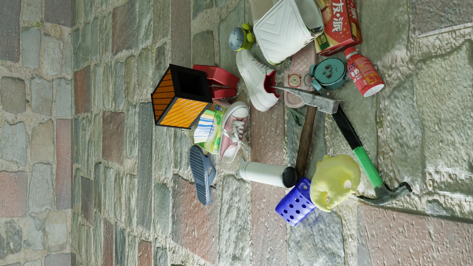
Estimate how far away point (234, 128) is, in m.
1.177
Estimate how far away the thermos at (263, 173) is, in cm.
110.4
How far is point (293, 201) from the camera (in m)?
0.974
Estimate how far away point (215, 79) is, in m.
1.223
